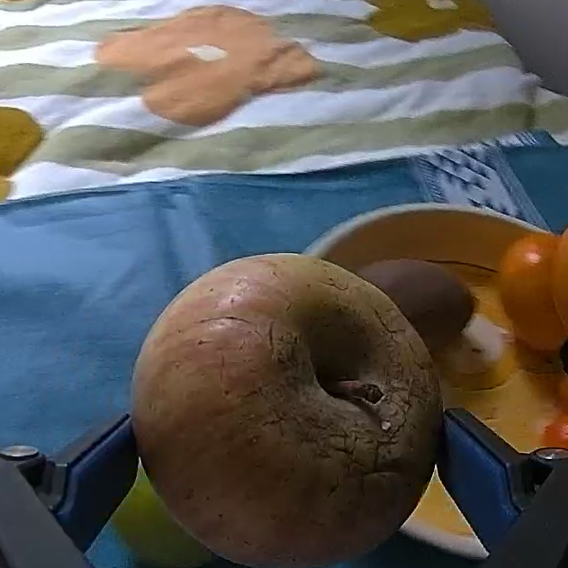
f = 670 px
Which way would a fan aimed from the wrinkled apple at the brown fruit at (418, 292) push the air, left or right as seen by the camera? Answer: Right
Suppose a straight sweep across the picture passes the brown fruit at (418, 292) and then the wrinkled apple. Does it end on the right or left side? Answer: Left
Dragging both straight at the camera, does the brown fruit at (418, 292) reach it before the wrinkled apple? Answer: No
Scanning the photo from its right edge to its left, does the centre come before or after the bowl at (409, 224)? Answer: After
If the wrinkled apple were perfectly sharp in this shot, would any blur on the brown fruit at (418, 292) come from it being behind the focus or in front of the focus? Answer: Behind the focus
